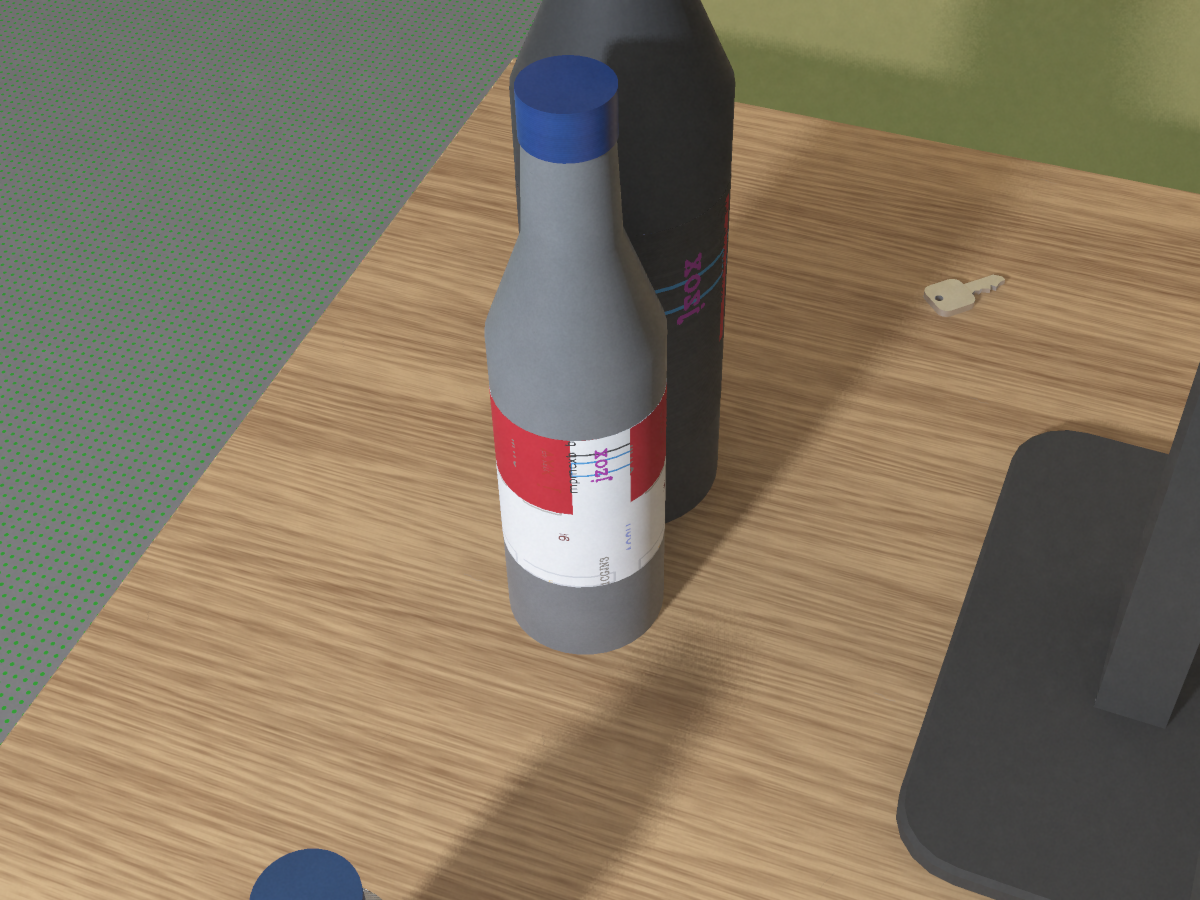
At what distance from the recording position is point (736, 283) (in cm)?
76.3

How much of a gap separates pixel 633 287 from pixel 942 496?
0.700 feet

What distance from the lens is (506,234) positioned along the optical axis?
0.792m

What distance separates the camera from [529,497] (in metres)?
0.561

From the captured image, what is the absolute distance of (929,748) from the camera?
57.3 cm

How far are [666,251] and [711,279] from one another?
0.032 m

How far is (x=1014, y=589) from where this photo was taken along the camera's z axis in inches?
24.46

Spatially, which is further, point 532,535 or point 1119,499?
point 1119,499

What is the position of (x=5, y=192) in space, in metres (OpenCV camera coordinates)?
(-0.733, -0.317, 2.022)

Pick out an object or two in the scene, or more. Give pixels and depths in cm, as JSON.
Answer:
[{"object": "bottle", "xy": [577, 377], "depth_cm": 51.5}]

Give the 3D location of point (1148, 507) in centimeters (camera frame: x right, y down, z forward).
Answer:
(21.7, 2.3, 64.9)

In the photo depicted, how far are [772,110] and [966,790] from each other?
1.379 feet

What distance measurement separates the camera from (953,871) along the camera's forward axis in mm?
541

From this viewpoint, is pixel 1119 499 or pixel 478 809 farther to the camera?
pixel 1119 499

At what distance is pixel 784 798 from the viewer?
0.572m

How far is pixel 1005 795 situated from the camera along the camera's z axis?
559 millimetres

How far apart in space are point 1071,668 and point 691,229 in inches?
8.33

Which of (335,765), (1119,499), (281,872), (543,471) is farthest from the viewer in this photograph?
(1119,499)
